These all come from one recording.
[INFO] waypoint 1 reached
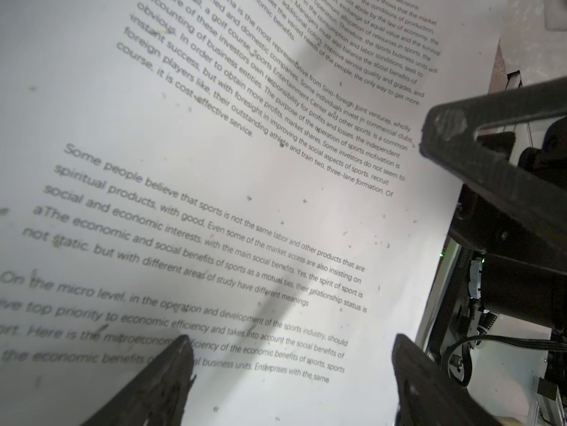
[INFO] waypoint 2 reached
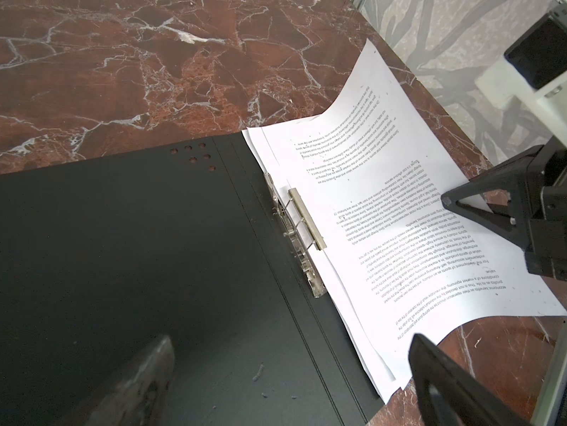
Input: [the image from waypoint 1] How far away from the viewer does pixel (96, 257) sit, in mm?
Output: about 80 millimeters
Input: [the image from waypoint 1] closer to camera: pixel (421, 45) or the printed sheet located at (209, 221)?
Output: the printed sheet located at (209, 221)
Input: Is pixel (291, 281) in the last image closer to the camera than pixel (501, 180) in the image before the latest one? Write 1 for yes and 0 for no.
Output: 0
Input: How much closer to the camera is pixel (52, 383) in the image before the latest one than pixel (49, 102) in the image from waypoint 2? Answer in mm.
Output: 168 millimeters
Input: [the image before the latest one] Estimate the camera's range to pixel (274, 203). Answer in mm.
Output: about 116 millimeters
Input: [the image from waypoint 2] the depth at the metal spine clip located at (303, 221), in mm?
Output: about 245 millimeters
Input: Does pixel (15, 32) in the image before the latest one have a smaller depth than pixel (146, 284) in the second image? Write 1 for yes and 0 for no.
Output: 1
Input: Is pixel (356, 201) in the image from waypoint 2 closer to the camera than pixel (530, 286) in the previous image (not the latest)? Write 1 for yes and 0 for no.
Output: 0
